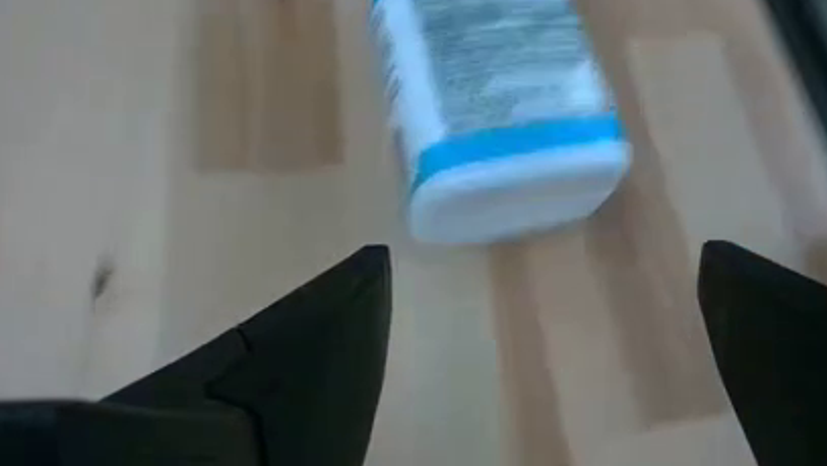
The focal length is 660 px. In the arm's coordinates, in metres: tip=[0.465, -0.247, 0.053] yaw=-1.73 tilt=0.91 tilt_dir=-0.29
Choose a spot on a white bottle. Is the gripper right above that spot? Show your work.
White bottle: pixel (513, 143)
Spot straight below the gripper: (495, 355)
Gap right in the image ≈ -0.002 m
Gap up in the image ≈ 0.033 m
Image right, in the arm's axes = (cos(yaw), sin(yaw)) = (cos(-1.73), sin(-1.73)) = (-0.159, -0.987)
Image up, in the arm's axes = (-sin(yaw), cos(yaw)) = (0.987, -0.159)
Move = gap right × image right + gap up × image up = -0.002 × (-0.159, -0.987) + 0.033 × (0.987, -0.159) = (0.033, -0.003) m
Goal = tip + move = (0.465, -0.247) + (0.033, -0.003) = (0.498, -0.250) m
Length of the move = √(0.033² + (-0.003)²) = 0.033 m
Lined up (within 0.02 m)? 0.033 ≥ 0.02, so no
